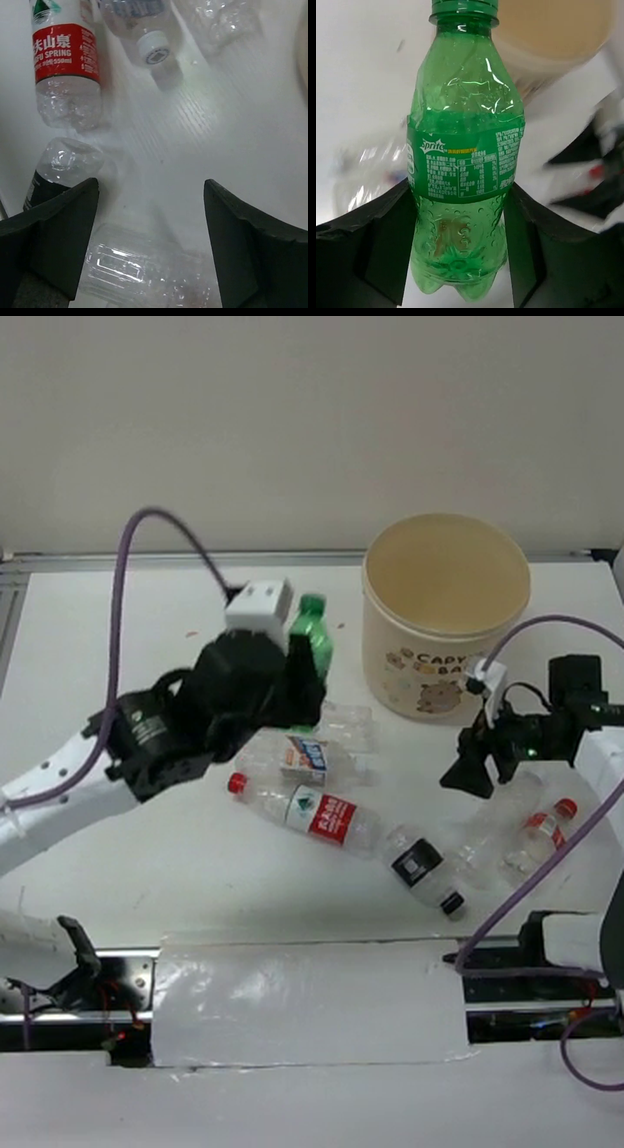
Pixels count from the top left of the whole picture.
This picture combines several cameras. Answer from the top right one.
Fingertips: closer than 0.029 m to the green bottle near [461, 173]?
no

